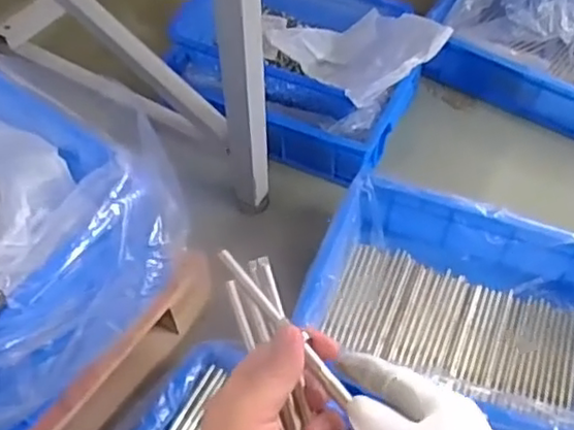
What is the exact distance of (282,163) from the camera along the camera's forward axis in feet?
3.758

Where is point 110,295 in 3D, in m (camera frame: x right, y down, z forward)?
(-0.163, 0.076, 0.644)

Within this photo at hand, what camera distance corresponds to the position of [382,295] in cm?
96.7

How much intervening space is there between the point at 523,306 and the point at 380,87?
0.403 meters

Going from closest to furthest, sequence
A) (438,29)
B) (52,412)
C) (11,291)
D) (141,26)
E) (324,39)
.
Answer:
1. (11,291)
2. (52,412)
3. (438,29)
4. (324,39)
5. (141,26)

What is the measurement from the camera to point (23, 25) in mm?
1145

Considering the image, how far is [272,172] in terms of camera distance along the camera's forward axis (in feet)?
3.728

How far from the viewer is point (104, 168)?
0.651m

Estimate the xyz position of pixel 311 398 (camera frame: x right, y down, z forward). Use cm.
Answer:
(1.6, 11.2, 40.5)

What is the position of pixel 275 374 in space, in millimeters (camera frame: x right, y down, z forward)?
(-6, 88, 366)

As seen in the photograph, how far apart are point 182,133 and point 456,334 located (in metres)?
0.528

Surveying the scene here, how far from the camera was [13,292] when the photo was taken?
0.581m

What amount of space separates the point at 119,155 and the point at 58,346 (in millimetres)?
184

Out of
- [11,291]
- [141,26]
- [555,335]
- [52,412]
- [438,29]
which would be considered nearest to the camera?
[11,291]

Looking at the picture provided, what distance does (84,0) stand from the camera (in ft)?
3.203

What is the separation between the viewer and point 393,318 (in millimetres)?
951

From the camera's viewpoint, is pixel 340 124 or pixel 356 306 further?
pixel 340 124

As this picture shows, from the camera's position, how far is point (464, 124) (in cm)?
127.0

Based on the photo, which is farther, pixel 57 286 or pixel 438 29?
pixel 438 29

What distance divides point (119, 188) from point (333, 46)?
2.106ft

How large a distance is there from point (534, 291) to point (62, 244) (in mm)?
705

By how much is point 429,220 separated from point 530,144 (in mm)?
384

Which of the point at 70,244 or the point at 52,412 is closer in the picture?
the point at 70,244
